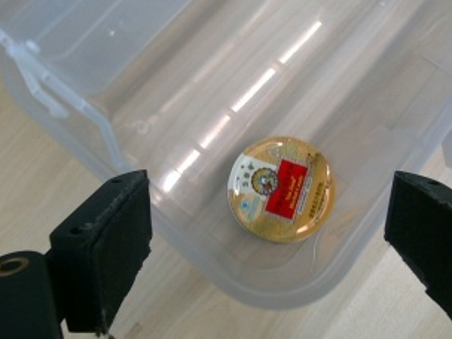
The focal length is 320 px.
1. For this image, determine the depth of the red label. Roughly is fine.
~8in
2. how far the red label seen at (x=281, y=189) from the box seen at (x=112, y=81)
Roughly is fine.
~6in
